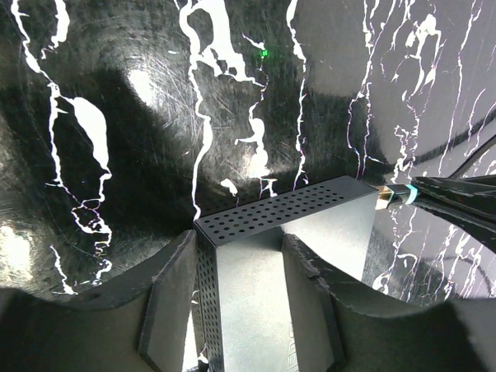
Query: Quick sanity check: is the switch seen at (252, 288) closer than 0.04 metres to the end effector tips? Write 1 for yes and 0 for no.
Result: 1
